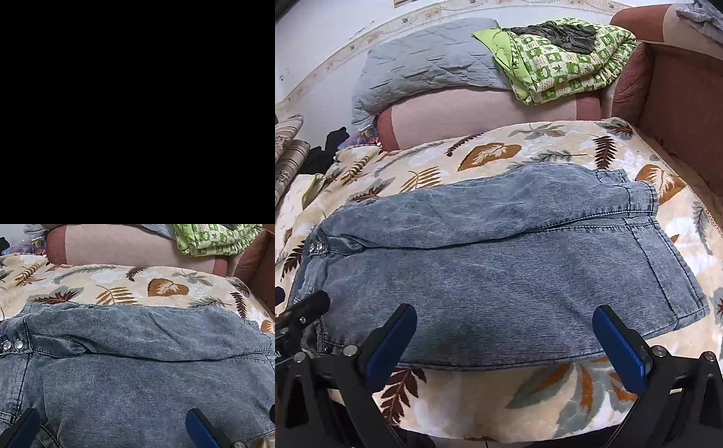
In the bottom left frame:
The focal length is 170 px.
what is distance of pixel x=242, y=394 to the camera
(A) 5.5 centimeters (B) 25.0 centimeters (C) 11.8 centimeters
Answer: (B)
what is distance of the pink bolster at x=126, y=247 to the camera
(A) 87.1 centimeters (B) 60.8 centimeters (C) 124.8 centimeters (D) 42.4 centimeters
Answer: (B)
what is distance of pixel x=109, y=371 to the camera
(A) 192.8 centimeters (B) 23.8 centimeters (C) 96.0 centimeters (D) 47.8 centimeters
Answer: (B)
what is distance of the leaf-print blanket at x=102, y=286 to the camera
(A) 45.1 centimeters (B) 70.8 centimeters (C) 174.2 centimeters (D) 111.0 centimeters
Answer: (A)
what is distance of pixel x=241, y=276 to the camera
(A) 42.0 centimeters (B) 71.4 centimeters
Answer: (B)
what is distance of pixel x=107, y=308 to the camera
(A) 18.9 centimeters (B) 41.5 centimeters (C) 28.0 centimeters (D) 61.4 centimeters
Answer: (C)
